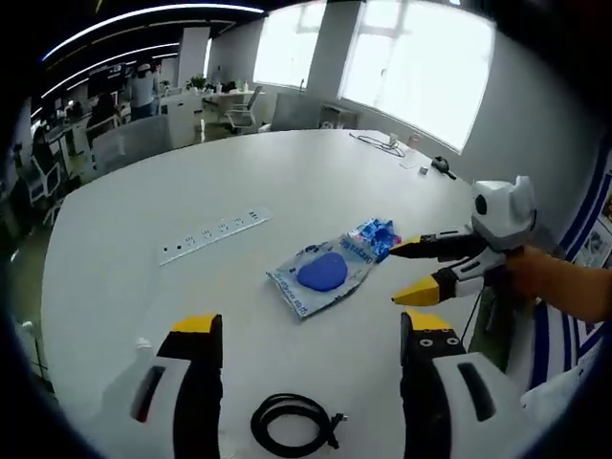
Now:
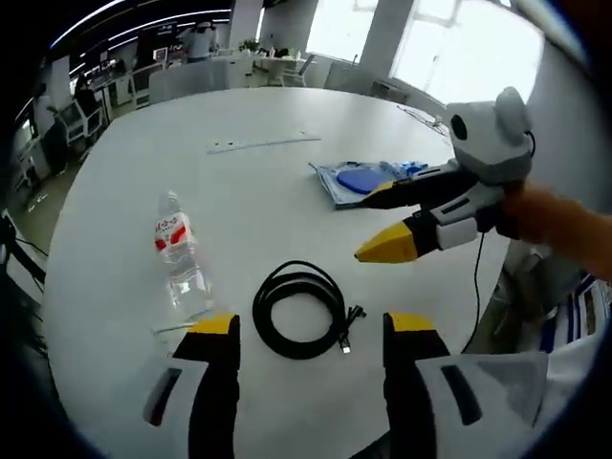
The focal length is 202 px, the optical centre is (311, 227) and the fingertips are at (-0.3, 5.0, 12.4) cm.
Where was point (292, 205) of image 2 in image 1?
[257, 326]
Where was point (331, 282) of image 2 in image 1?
[311, 402]
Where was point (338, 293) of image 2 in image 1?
[320, 407]
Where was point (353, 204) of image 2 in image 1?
[320, 309]
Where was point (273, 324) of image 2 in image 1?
[270, 437]
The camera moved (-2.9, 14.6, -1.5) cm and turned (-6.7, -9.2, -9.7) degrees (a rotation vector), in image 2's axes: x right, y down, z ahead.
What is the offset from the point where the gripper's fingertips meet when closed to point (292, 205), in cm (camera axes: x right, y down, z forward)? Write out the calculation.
Same point in image 1: (257, 326)
Lens distortion: too large to triangulate
Estimated depth: about 32.9 cm
Right of the camera: about -3.2 cm
Down from the camera: about -3.7 cm
From the fingertips = (right, down, depth) - fingertips = (-3.2, -3.7, 32.9) - (-0.3, 5.0, 12.4) = (-2.9, -8.7, 20.5) cm
Would the fingertips close on that exact spot? no
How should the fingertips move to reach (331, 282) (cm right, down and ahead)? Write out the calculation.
Same point in image 1: (311, 402)
Lens distortion: too large to triangulate
Estimated depth: about 24.9 cm
Right of the camera = (x - centre x) * depth / focal length = (331 - 311) * 24.9 / 202 = 2.5 cm
Down from the camera = (y - centre y) * depth / focal length = (282 - 227) * 24.9 / 202 = 6.8 cm
From the fingertips = (right, down, depth) - fingertips = (2.5, 6.8, 24.9) - (-0.3, 5.0, 12.4) = (2.8, 1.8, 12.5) cm
Would the fingertips close on that exact spot? no
